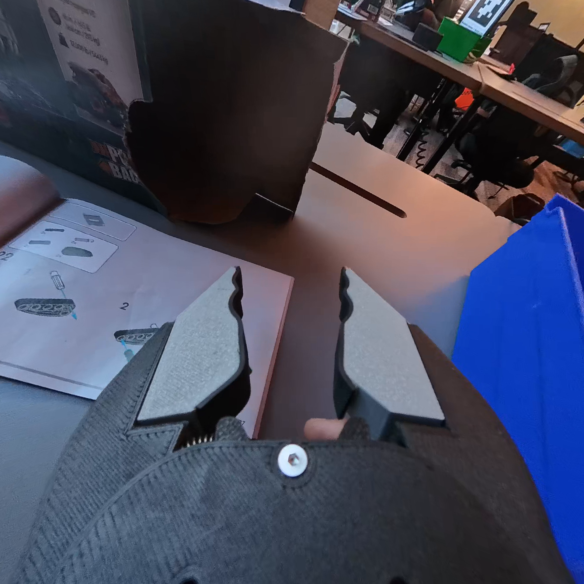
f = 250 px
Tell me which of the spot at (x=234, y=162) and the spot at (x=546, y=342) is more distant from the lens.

I think the spot at (x=234, y=162).

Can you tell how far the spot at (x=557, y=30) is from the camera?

It's about 133.6 inches away.

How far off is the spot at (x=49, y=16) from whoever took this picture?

5.1 inches from the camera.

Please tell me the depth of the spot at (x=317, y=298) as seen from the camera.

8.5 inches.

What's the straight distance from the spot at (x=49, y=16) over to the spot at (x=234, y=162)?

Approximately 4.8 inches.

